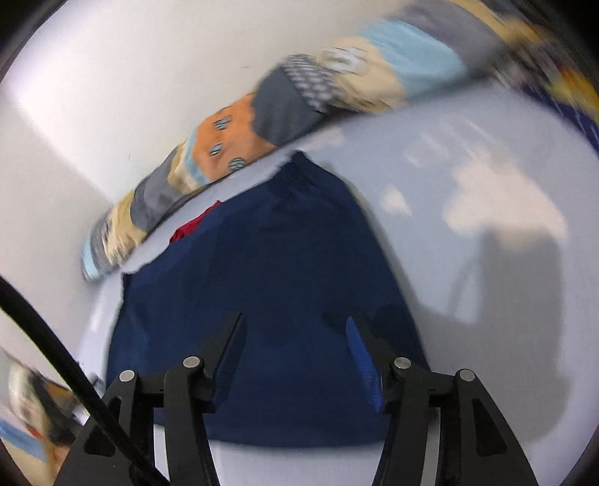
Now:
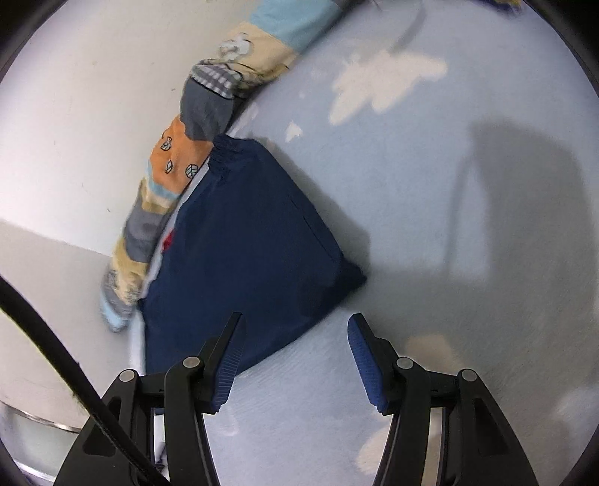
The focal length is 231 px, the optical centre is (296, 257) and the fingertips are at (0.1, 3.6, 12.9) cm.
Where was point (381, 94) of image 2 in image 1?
[508, 222]
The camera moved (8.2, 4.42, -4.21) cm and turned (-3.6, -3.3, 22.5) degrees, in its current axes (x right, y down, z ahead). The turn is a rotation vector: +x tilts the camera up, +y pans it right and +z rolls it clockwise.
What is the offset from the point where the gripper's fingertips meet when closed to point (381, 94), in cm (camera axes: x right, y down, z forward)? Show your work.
In image 1: (508, 222)
Lens distortion: too large to triangulate
Depth by eye ≈ 15.8 cm
Right of the camera ≈ 7.7 cm
Down from the camera ≈ -14.7 cm
From the fingertips = (right, down, depth) - fingertips = (7.7, -14.7, 15.8) - (0.1, 3.6, 12.9) = (7.6, -18.3, 2.9) cm
Would closing now pinch that exact spot? no
